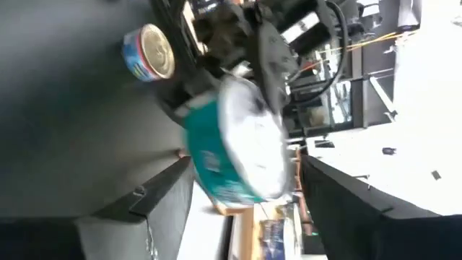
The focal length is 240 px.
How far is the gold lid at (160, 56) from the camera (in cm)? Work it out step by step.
Actual size: about 8.7 cm
Endpoints: (145, 26), (170, 76)
Apparent size = sqrt((170 - 145)^2 + (76 - 26)^2) = 56 px
Depth = focal length * actual size / apparent size = 240 * 8.7 / 56 = 37.3 cm
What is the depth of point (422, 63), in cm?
389.7
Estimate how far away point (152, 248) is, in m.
0.062
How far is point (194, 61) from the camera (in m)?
0.611
